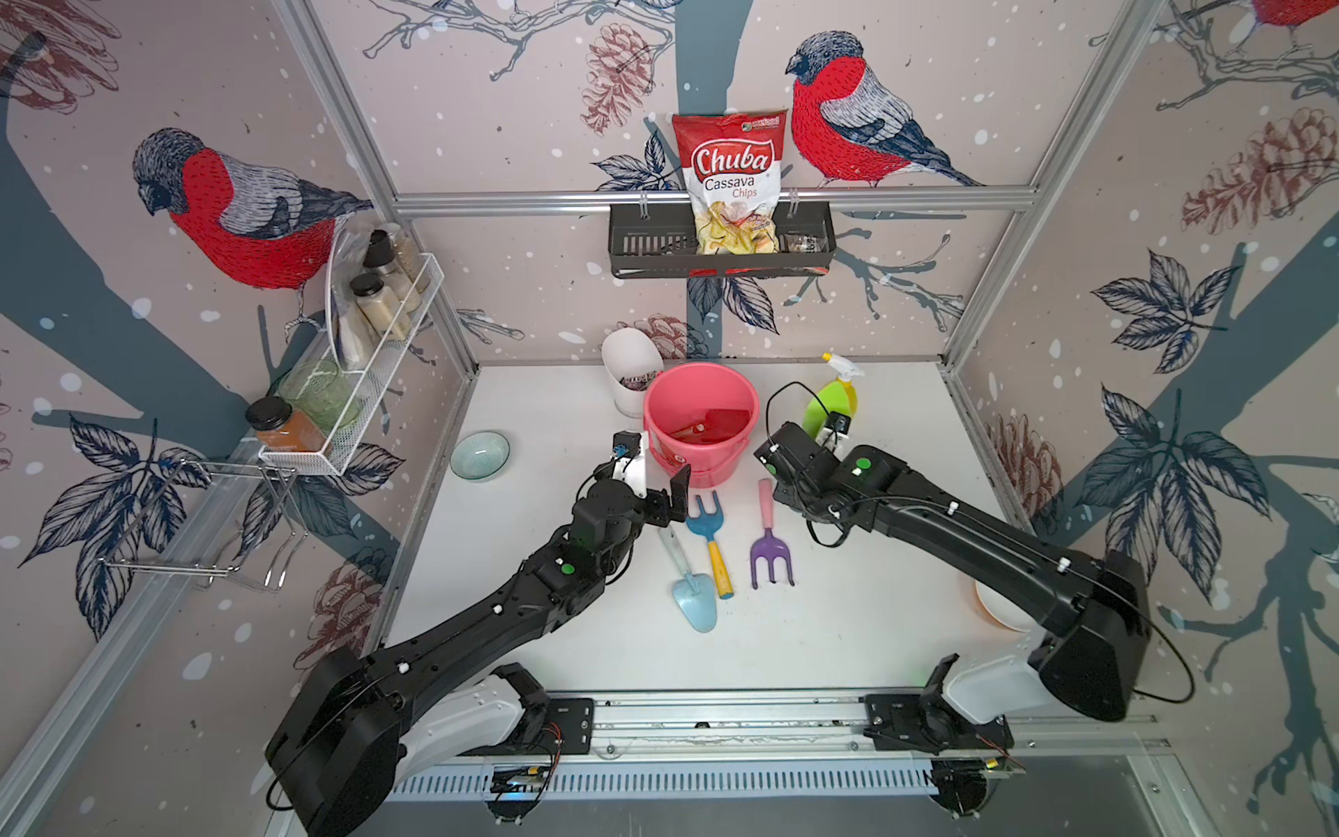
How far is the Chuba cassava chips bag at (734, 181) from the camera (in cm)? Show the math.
Edge pixels: (685, 181), (782, 181)
Actual size ~ 16.1 cm
Size in pixels = 782 - 685 = 97 px
Focal length ~ 510 px
Distance = focal length * actual size / size in pixels = 510 * 16.1 / 97 = 84.6 cm
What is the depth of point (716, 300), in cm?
117.4
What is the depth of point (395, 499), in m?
0.981
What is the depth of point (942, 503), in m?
0.497
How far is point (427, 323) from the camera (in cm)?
111.9
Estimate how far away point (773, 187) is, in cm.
85.2
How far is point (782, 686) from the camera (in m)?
0.801
